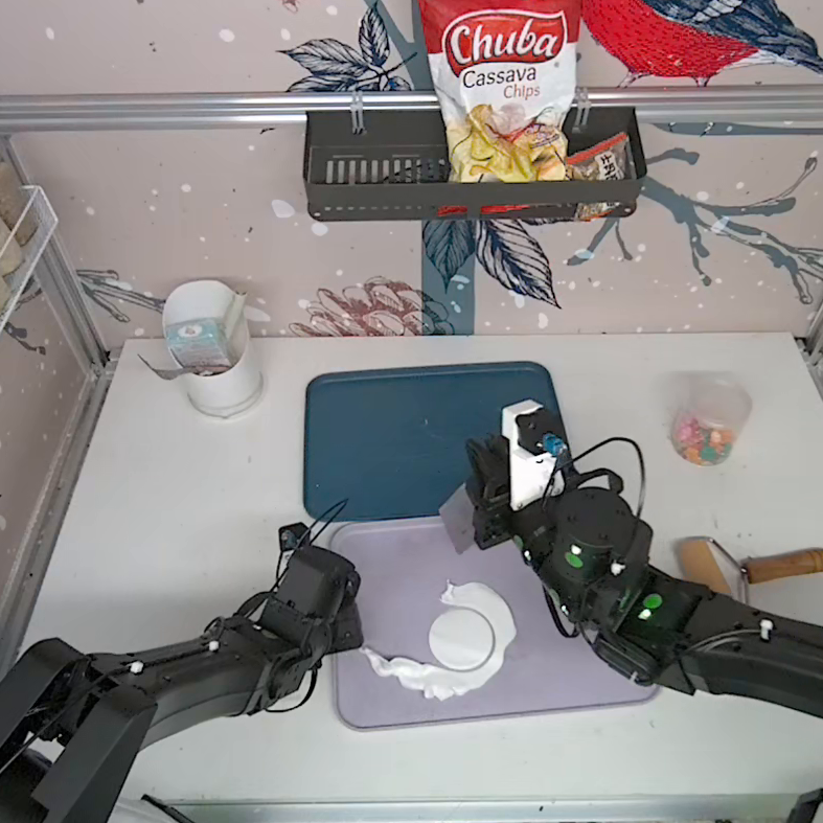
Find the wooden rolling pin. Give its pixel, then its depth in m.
(705, 565), 0.956 m
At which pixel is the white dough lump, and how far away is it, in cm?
(440, 682), 86.8 cm
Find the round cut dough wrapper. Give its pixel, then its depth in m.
(461, 639), 0.911 m
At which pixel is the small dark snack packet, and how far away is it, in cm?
(610, 159), 87.1 cm
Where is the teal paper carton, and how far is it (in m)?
(199, 343), 1.062 m
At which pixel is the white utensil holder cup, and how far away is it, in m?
(231, 392), 1.121 m
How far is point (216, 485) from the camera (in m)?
1.064
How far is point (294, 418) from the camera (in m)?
1.134
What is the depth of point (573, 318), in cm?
124.7
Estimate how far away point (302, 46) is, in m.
0.925
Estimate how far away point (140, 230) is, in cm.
110.8
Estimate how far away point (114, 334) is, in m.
1.248
